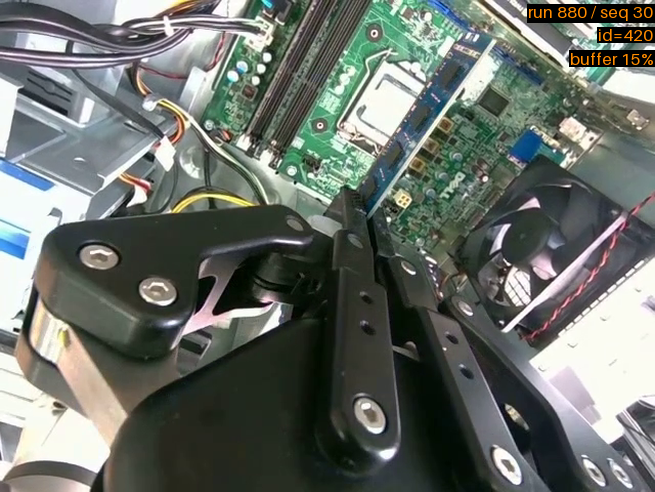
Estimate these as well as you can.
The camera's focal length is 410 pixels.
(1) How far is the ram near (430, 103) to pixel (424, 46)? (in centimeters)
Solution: 16.1 cm
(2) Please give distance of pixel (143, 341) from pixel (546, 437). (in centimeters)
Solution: 8.6 cm
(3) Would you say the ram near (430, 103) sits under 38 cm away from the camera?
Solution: yes
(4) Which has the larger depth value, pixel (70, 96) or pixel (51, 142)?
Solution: pixel (70, 96)
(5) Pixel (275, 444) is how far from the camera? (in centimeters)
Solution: 6.2 cm
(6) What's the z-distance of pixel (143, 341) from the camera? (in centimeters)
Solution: 7.0 cm
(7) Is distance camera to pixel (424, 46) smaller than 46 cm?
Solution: yes
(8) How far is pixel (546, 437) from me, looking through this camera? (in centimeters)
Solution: 8.8 cm
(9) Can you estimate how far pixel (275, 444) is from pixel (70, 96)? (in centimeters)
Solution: 33.5 cm
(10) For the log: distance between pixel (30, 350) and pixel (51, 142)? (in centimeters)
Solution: 15.6 cm
